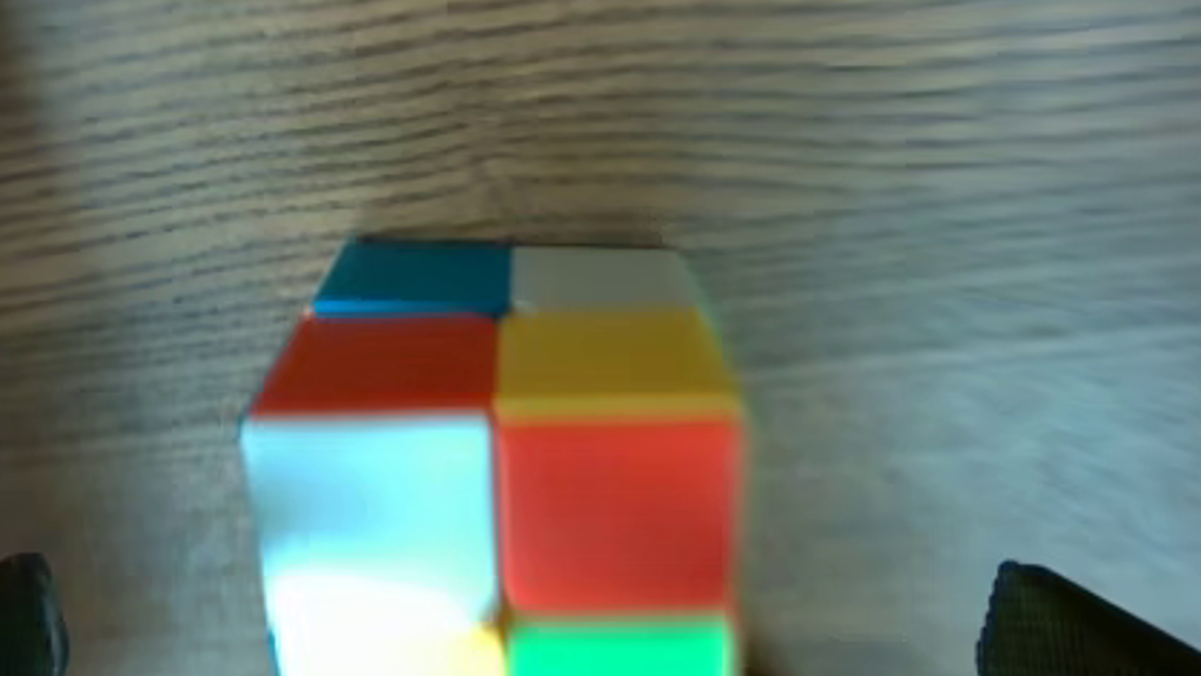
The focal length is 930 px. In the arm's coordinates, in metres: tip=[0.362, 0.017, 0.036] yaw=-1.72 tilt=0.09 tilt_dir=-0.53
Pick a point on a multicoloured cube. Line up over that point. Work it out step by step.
Multicoloured cube: pixel (491, 436)
Where the gripper would land: (528, 603)
Offset right in the picture ≈ -0.003 m
Offset up in the picture ≈ 0.019 m
Picture right, in the arm's axes = (cos(yaw), sin(yaw)) = (cos(-1.72), sin(-1.72)) = (-0.149, -0.989)
Picture up, in the arm's axes = (-sin(yaw), cos(yaw)) = (0.989, -0.149)
Move = offset right × picture right + offset up × picture up = -0.003 × (-0.149, -0.989) + 0.019 × (0.989, -0.149) = (0.019, 0.000) m
Goal = tip + move = (0.362, 0.017) + (0.019, 0.000) = (0.381, 0.017) m
Length of the move = √(0.019² + 0.000²) = 0.019 m
Lined up to begin with (within 0.02 m)? 0.019 < 0.02, so yes
